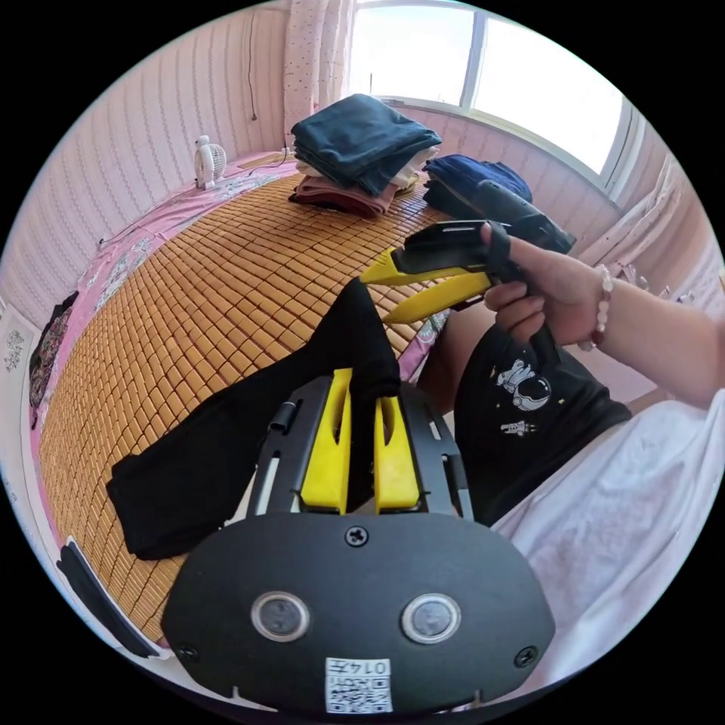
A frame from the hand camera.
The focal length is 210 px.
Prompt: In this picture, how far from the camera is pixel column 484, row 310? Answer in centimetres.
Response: ~29.0cm

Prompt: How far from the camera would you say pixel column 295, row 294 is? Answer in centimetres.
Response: ~31.9cm

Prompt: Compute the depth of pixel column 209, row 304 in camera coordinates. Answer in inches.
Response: ~12.2in

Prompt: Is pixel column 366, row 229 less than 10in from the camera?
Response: no

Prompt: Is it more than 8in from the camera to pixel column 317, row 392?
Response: no

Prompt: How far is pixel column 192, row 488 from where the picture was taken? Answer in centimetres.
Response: ~18.2cm

